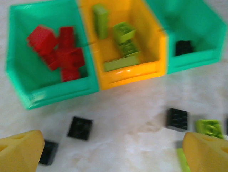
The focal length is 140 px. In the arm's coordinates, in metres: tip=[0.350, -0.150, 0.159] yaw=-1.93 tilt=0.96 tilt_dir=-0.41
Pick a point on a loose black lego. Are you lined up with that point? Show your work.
Loose black lego: pixel (80, 127)
Spot straight below the gripper: (105, 153)
Gap right in the picture ≈ -0.040 m
Gap up in the picture ≈ 0.033 m
Picture right, in the arm's axes = (cos(yaw), sin(yaw)) = (cos(-1.93), sin(-1.93)) = (-0.352, -0.936)
Picture up, in the arm's axes = (-sin(yaw), cos(yaw)) = (0.936, -0.352)
Move = gap right · picture right + gap up · picture up = -0.040 · (-0.352, -0.936) + 0.033 · (0.936, -0.352) = (0.045, 0.026) m
Goal = tip + move = (0.350, -0.150) + (0.045, 0.026) = (0.395, -0.124) m
Length of the move = √(0.045² + 0.026²) = 0.052 m
Lined up (within 0.02 m)? 0.052 ≥ 0.02, so no
